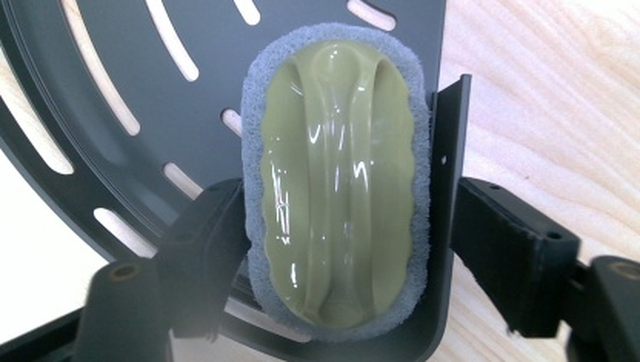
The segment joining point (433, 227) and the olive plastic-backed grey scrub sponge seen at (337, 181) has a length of 5.7 centimetres.
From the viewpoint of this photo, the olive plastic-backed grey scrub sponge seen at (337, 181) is 11.2 centimetres away.
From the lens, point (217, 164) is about 16.9 centimetres away.
